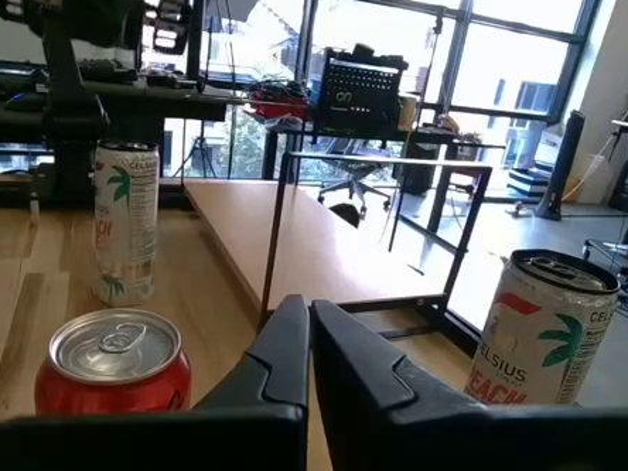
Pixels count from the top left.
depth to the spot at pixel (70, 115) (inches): 24.0
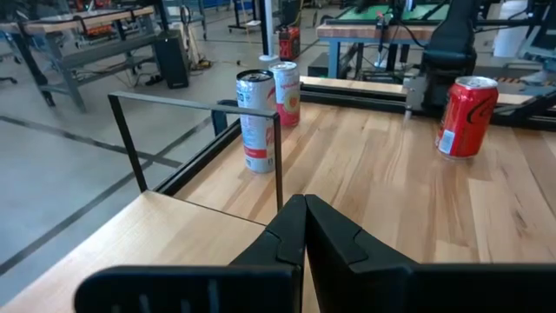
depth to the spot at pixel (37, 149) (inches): 94.7
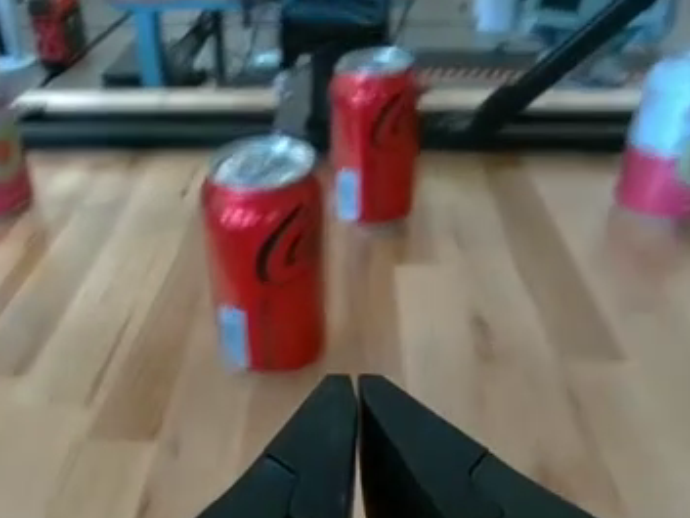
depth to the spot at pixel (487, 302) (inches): 17.0
